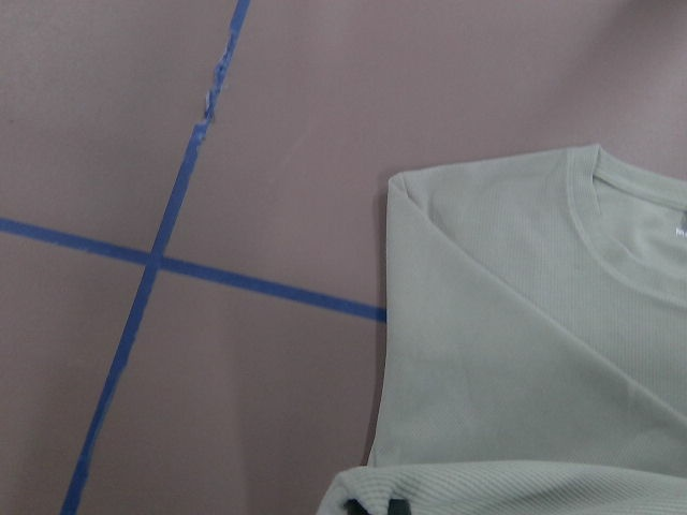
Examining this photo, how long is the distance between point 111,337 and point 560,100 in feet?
1.30

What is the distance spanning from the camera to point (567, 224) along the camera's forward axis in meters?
0.39

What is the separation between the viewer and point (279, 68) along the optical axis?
1.349ft

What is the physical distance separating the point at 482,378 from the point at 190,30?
1.188 ft

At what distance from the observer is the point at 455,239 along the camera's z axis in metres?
0.38

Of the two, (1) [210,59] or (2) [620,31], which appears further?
(2) [620,31]

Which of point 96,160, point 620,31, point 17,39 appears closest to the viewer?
point 96,160

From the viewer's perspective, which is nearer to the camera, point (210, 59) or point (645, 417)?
point (645, 417)

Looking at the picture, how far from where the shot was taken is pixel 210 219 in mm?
374

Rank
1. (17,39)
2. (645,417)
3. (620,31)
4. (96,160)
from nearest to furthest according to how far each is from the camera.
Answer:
(645,417) → (96,160) → (17,39) → (620,31)

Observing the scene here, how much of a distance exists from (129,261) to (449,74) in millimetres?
295

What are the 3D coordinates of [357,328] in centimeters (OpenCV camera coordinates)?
(1.0, 4.9, 35.7)

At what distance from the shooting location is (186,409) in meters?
0.34

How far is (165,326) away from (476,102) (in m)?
0.30

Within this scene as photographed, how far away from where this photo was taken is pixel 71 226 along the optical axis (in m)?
0.37

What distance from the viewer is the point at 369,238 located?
0.38m

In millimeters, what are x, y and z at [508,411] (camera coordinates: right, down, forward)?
(114, 105, 346)

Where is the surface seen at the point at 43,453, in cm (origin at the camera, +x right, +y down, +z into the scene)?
(-19.7, 12.7, 32.6)

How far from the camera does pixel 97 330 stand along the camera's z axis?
0.35 metres

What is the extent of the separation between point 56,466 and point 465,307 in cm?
29.6

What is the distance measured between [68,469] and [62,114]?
0.26m

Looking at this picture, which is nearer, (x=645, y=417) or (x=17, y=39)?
(x=645, y=417)

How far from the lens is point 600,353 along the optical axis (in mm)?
359
